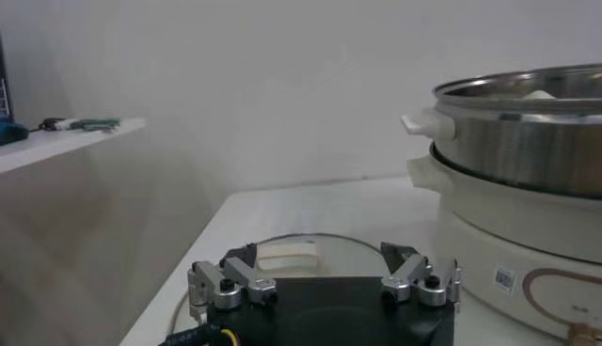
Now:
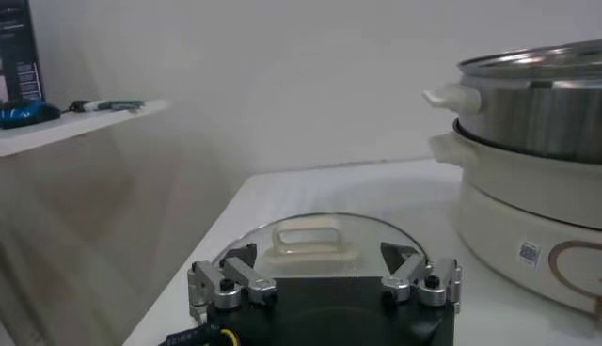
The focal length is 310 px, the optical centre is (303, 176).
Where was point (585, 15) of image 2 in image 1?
[550, 40]
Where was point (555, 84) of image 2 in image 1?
[522, 117]
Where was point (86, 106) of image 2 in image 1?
[57, 125]
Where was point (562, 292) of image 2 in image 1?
[537, 318]
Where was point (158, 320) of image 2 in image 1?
out of view
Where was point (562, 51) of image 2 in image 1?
[530, 76]
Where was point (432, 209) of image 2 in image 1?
[411, 228]
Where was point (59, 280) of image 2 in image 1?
[27, 304]
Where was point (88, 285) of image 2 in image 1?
[60, 308]
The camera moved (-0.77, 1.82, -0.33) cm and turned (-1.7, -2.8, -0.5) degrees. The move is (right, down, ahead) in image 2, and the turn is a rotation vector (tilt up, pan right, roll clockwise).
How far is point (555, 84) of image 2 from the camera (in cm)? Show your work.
Match in image 1: (522, 117)
Lens distortion: small
Without the rotation = (522, 117) rotated by (1.7, 2.8, 0.5) degrees = (548, 107)
Shift in y = 107 - 84 = 23 px
Pixels from centre = 107 - 176 = -69 px
Depth = (focal length · move down - pixels from centre · move ahead) / shift = (310 · 1.82 - (-69) · (-0.33)) / 23 = (564.2 - 22.77) / 23 = 541.43 / 23 = 23.5 cm
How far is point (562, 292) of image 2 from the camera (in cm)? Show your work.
Match in image 1: (537, 318)
Lens distortion: small
Without the rotation = (537, 318) rotated by (1.7, 2.8, 0.5) degrees = (557, 314)
Shift in y = 314 - 292 = 22 px
Pixels from centre = 314 - 176 = 138 px
Depth = (focal length · move down - pixels from centre · move ahead) / shift = (310 · 1.82 - 138 · (-0.33)) / 22 = (564.2 - (-45.54)) / 22 = 609.74 / 22 = 27.7 cm
